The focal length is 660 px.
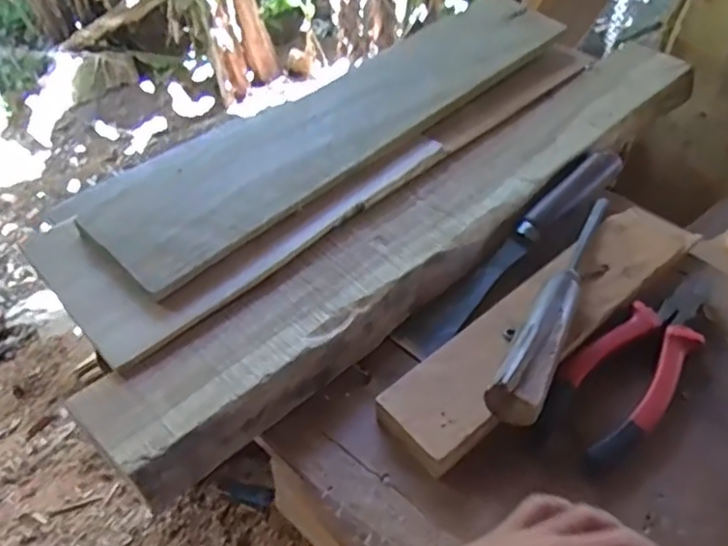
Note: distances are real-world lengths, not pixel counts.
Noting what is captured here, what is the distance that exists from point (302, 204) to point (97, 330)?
0.173 meters

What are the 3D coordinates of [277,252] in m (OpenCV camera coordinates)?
(-0.063, -0.015, 0.479)

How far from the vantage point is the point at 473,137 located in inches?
22.88

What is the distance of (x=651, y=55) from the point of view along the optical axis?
682mm

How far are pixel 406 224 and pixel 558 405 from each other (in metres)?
0.177

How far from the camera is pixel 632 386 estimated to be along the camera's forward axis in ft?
1.464

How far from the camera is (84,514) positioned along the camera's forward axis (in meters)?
1.245

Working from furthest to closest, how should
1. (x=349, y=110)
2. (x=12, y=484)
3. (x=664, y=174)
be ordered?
(x=12, y=484) → (x=664, y=174) → (x=349, y=110)

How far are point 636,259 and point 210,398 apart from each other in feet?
1.077

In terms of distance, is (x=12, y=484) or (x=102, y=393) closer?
(x=102, y=393)

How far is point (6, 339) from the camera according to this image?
2.454m

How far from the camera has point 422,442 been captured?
39.5 cm

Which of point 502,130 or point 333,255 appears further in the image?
point 502,130

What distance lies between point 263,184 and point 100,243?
0.127 meters

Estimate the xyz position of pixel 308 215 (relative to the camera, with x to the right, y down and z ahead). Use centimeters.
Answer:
(-4.2, -4.4, 50.1)

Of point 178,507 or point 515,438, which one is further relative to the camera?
point 178,507

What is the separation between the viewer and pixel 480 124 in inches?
23.31

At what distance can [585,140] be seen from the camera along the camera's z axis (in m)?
0.582

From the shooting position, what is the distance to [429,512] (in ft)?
1.300

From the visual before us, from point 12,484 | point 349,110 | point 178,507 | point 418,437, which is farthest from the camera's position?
point 12,484

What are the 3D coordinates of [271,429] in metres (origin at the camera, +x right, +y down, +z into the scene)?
(-0.060, 0.102, 0.425)

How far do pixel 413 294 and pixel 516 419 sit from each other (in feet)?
0.429

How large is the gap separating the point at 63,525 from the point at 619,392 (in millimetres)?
1157
